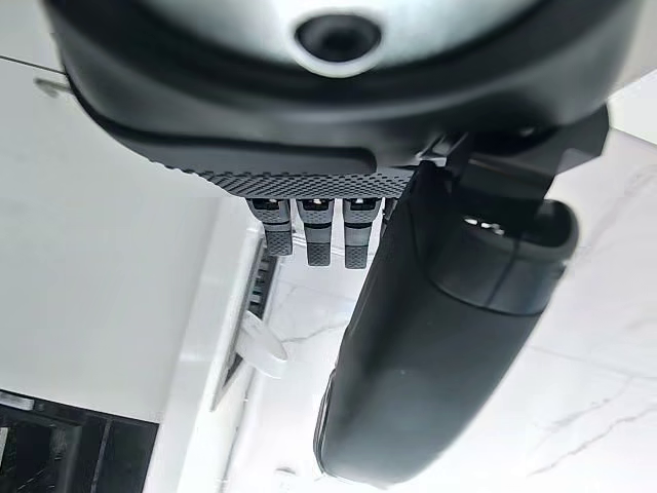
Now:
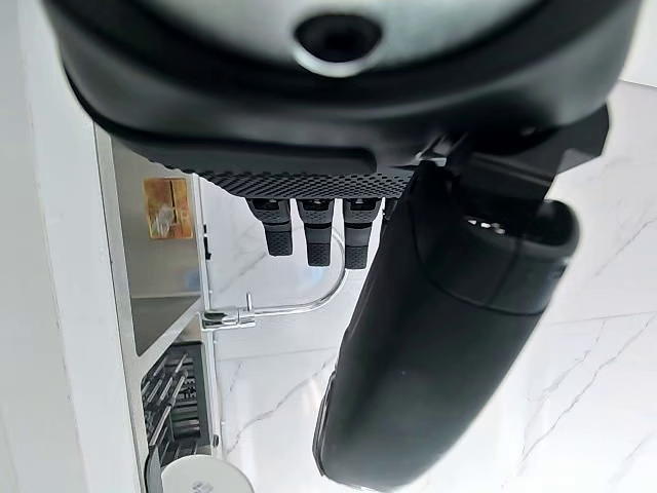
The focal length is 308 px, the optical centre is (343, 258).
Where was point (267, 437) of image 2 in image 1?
[288, 363]
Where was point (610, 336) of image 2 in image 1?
[634, 393]
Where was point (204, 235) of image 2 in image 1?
hidden
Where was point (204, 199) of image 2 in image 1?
hidden
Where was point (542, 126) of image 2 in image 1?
on the gripper
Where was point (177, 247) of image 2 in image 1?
hidden
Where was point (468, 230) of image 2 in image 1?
on the gripper
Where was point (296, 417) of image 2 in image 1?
[316, 356]
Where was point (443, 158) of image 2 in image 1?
on the gripper
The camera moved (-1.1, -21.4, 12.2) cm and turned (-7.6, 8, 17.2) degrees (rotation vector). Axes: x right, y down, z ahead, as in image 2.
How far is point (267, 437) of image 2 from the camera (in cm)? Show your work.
Match in image 1: (288, 363)
Lens distortion: small
With the camera's turn undone = (288, 363) rotated by (7.6, -8, -17.2) degrees = (274, 339)
Shift in y = 339 - 437 = -98 px
Pixels from centre = 339 - 258 = 81 px
Depth = (focal length * move down - pixels from centre * move ahead) / shift = (308 * (-21.4) - 81 * 12.2) / (-98) = (-6591.2 - 988.2) / (-98) = -7579.4 / (-98) = 77.3 cm
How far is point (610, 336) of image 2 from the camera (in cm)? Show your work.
Match in image 1: (634, 393)
Lens distortion: small
With the camera's turn undone = (634, 393) rotated by (7.6, -8, -17.2) degrees = (572, 263)
Shift in y = 263 - 336 = -73 px
Pixels from centre = 263 - 258 = 5 px
Depth = (focal length * move down - pixels from centre * move ahead) / shift = (308 * (-21.4) - 5 * 12.2) / (-73) = (-6591.2 - 61) / (-73) = -6652.2 / (-73) = 91.1 cm
